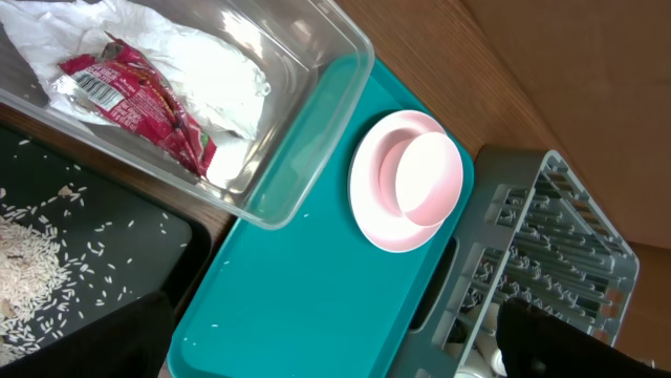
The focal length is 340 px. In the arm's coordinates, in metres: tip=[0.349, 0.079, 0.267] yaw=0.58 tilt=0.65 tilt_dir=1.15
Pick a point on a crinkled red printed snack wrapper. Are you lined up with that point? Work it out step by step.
Crinkled red printed snack wrapper: pixel (120, 87)
Where the gripper would land if lowered vertically: (182, 194)
Error right in the image ~ -0.046 m
Error up in the image ~ 0.088 m
Image right, in the arm's axes = (cos(yaw), sin(yaw)) = (cos(0.58), sin(0.58)) = (0.836, 0.548)
Image up, in the arm's axes = (-sin(yaw), cos(yaw)) = (-0.548, 0.836)
Move = error right * image right + error up * image up = -0.046 * (0.836, 0.548) + 0.088 * (-0.548, 0.836) = (-0.087, 0.048) m
Target = tip + move = (0.349, 0.079) + (-0.087, 0.048) = (0.262, 0.127) m
Distance to move = sqrt((-0.087)**2 + 0.048**2) = 0.099 m
Lined up (within 0.02 m)? 0.099 >= 0.02, so no
